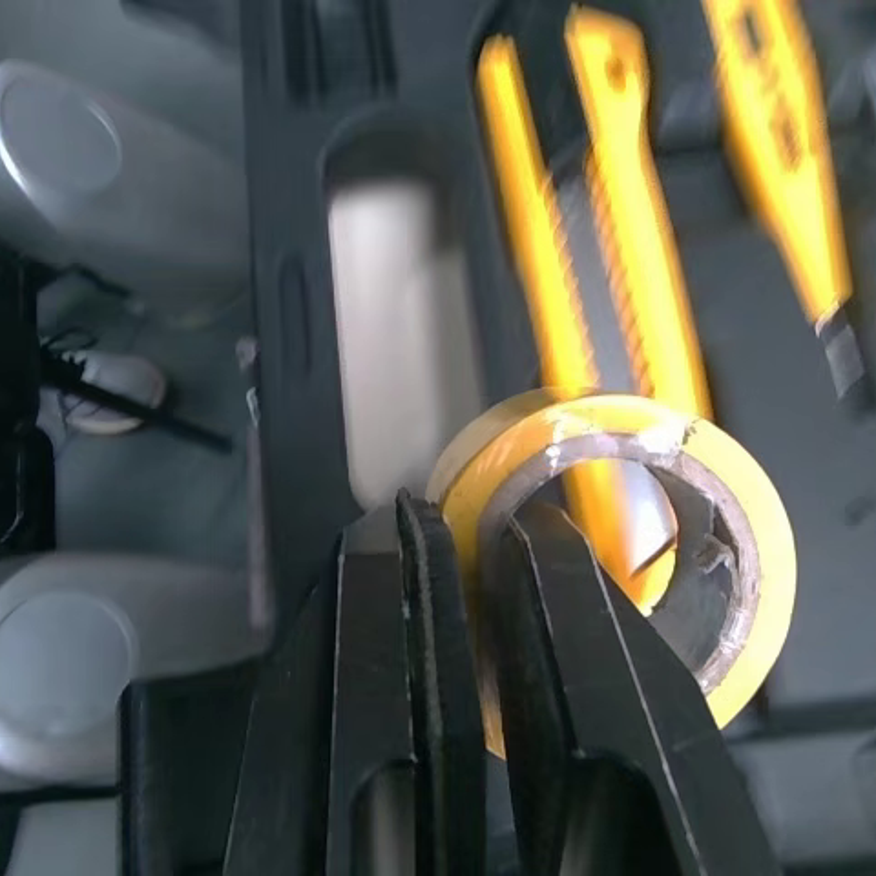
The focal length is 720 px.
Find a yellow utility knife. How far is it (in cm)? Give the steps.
Position in the image: (765, 62)
Edges: (750, 202), (834, 189)
Apparent size = √((834 - 750)² + (202 - 189)²) = 85 px
Actual size ≈ 1.6 cm
Distance = focal length × actual size / apparent size = 720 × 1.6 / 85 = 13.6 cm
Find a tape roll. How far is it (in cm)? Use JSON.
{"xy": [729, 634], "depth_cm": 8.7}
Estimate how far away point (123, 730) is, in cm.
10.8
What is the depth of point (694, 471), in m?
0.084
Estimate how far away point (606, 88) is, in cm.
14.8
